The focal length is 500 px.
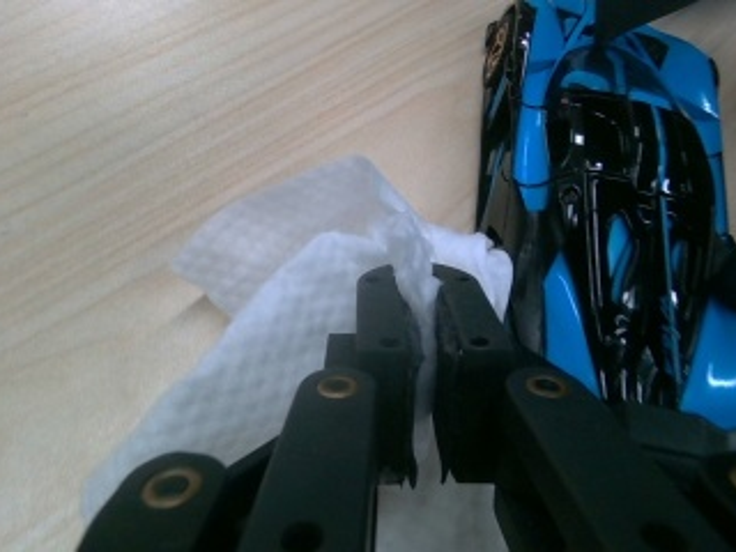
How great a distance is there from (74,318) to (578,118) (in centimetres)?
13.4

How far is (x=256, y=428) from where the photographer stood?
94 mm

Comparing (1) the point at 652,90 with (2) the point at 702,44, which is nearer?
(1) the point at 652,90

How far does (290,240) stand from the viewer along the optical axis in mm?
112

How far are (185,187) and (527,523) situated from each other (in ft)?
0.366

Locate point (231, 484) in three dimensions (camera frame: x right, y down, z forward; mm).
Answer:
(-17, 26, 61)

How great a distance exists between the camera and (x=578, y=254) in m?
0.114

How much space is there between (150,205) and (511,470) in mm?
106

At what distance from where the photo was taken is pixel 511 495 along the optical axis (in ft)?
0.237

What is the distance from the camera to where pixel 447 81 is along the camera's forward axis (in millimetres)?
163

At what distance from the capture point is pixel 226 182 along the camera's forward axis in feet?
0.444

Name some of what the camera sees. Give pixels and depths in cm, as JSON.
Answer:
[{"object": "white wipe", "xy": [270, 334], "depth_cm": 9.7}]

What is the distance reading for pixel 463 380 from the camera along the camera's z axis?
0.075 meters

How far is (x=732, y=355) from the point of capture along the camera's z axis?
0.110m

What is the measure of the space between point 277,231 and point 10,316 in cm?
6.5

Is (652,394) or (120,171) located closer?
(652,394)

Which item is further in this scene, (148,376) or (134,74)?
(134,74)

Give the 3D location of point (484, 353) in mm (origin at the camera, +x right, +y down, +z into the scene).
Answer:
(17, 11, 74)
